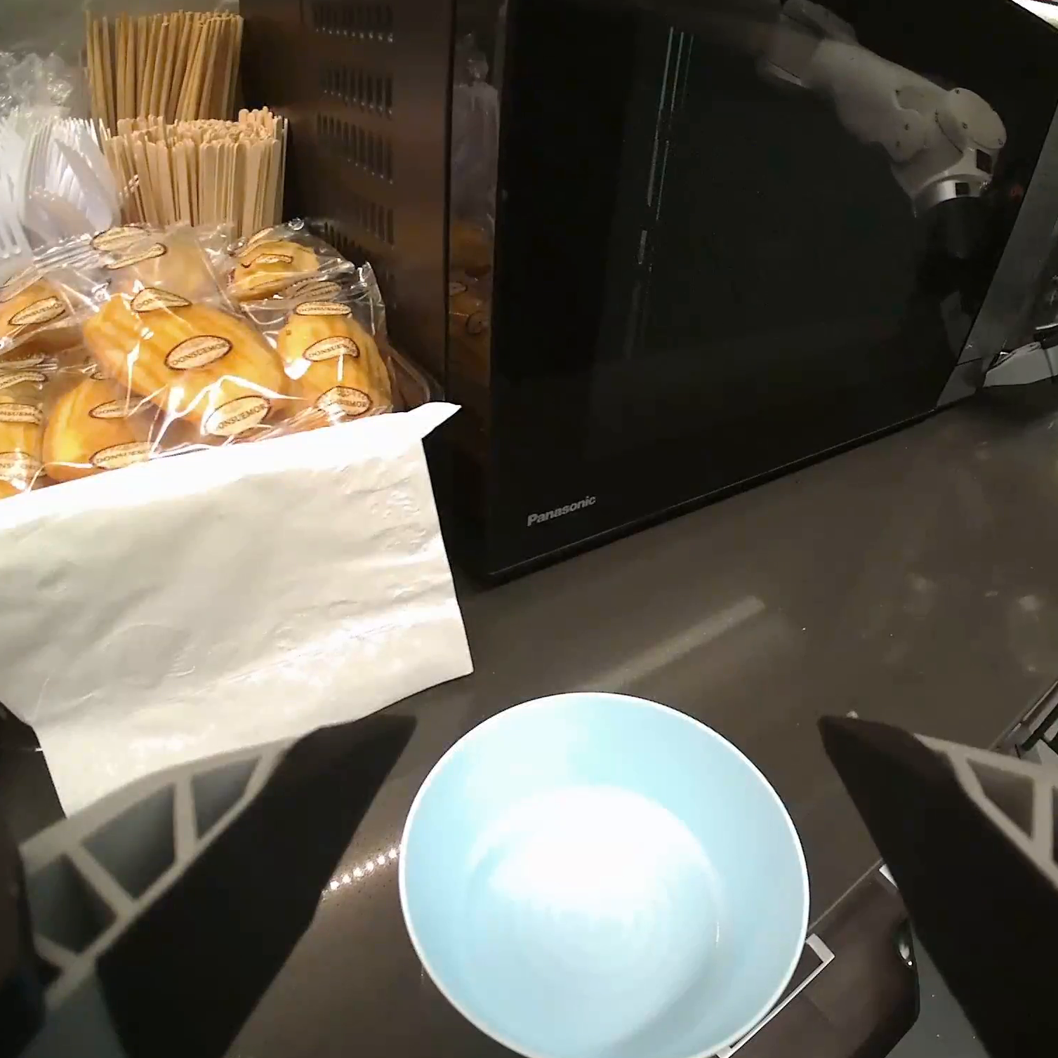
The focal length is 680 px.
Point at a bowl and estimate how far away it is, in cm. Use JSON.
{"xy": [604, 884], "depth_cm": 22.9}
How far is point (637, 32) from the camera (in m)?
0.21
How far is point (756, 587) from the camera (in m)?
0.37
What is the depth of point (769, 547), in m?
0.40
